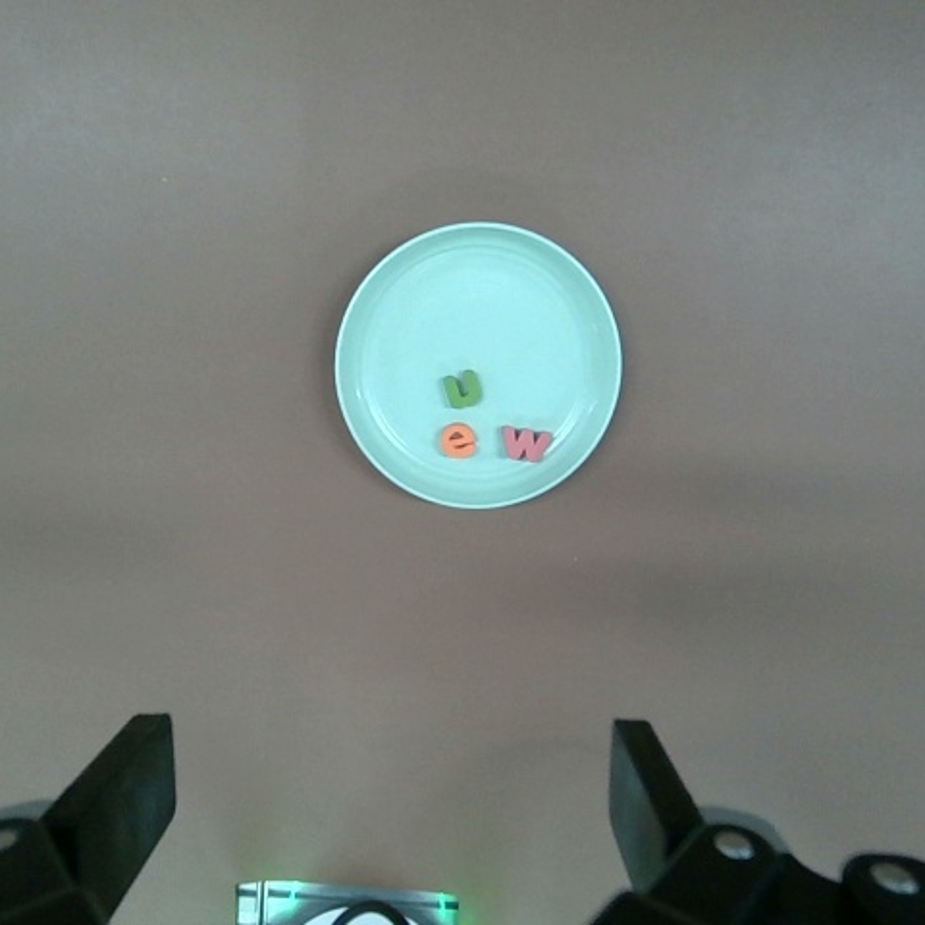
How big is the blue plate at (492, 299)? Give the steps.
True size ≈ 19.7 cm
Edge pixels: (336, 366), (621, 366)
Size in pixels = 621 − 336 = 285 px
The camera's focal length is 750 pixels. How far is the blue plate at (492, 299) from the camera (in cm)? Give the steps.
Depth = focal length × true size ÷ size in pixels = 750 × 19.7 ÷ 285 = 51.8 cm
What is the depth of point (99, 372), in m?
0.535
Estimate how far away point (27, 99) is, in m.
0.487
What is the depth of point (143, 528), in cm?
56.6
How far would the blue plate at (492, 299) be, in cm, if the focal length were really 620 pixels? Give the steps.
Depth = focal length × true size ÷ size in pixels = 620 × 19.7 ÷ 285 = 42.9 cm
